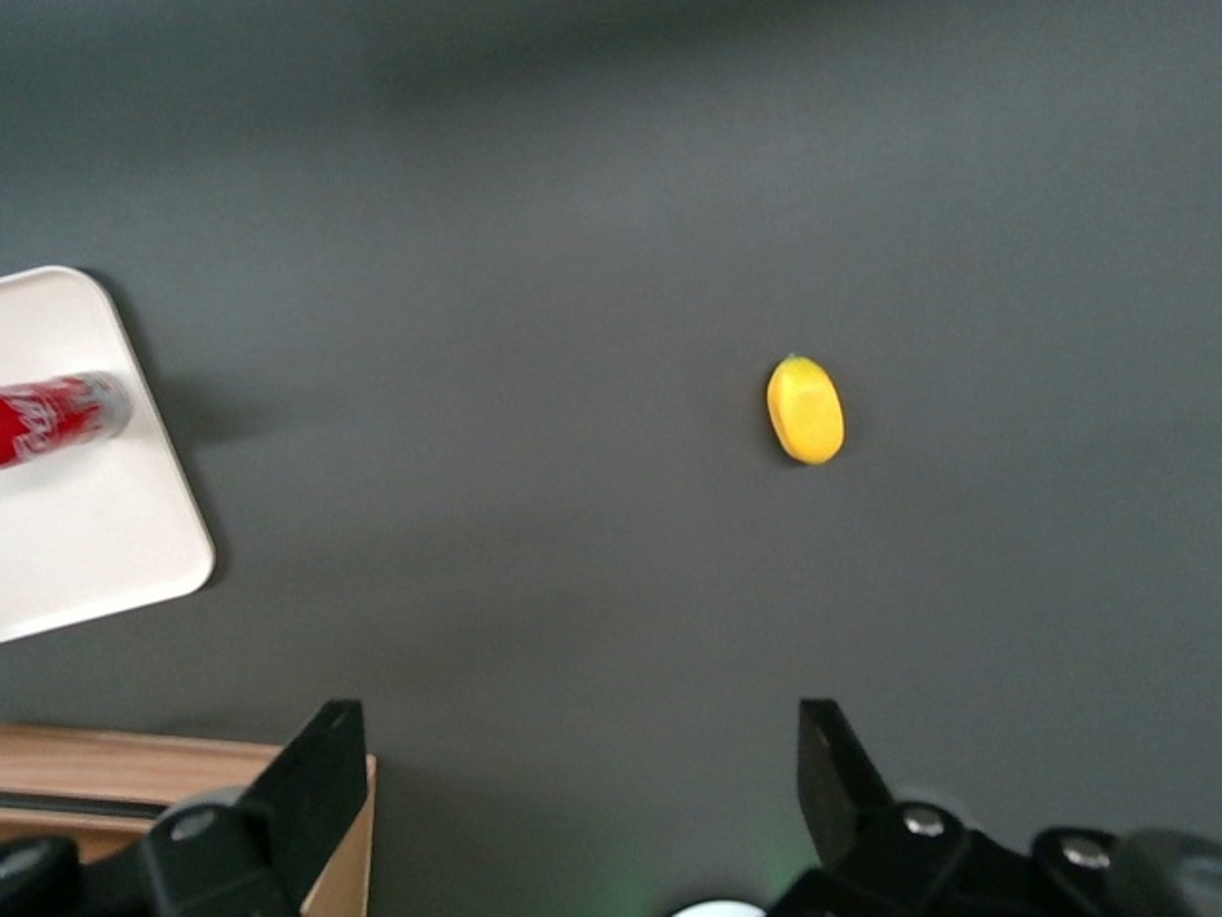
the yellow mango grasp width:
0.053 metres
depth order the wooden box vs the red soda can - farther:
the wooden box
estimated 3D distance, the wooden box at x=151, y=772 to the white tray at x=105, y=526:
0.197 metres
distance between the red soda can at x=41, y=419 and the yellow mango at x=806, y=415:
0.519 metres
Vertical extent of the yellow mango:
0.039 metres
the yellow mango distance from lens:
0.550 metres
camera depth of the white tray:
0.576 metres
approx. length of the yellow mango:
0.081 metres
